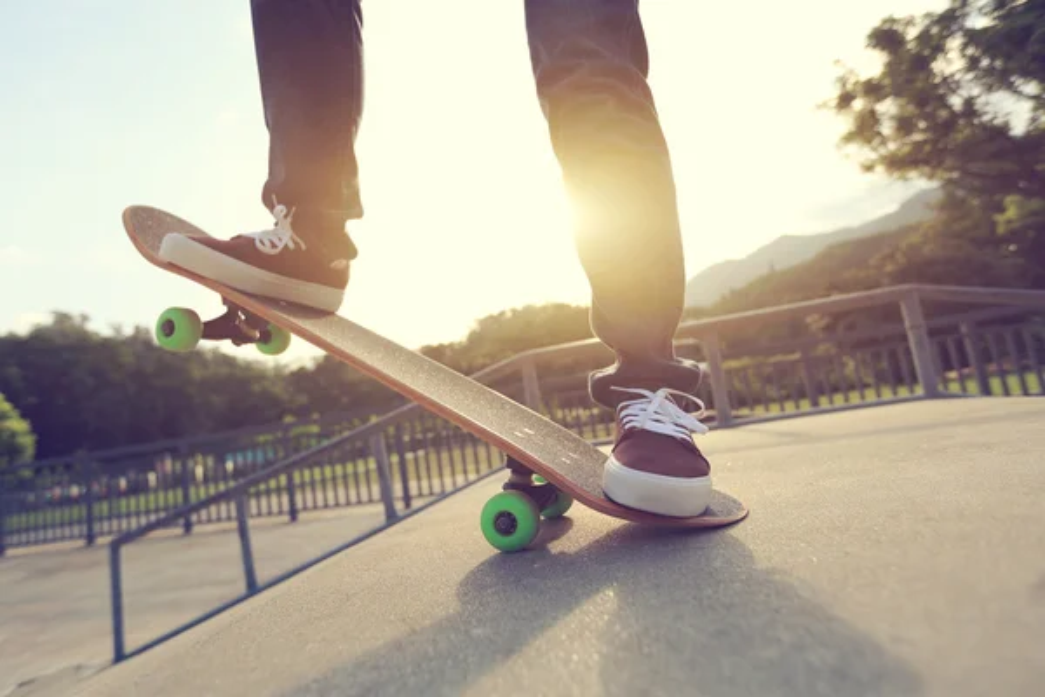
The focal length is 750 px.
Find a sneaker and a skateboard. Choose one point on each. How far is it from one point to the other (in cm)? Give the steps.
Sneaker: at (272, 262), depth: about 92.7 cm
Skateboard: at (432, 389), depth: about 83.5 cm
Gap across the image: about 25.7 cm
Depth gap = 92.7 - 83.5 = 9.2 cm
Straight-line distance = sqrt(gap across the image^2 + depth gap^2) = sqrt(25.7^2 + 9.2^2) = 27.3 cm
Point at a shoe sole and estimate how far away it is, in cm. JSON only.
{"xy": [246, 274], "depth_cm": 91.7}
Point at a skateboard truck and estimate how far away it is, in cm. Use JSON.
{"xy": [218, 330], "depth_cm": 98.9}
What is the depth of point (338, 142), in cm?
96.4
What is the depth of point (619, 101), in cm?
74.0
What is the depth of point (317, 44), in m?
0.933
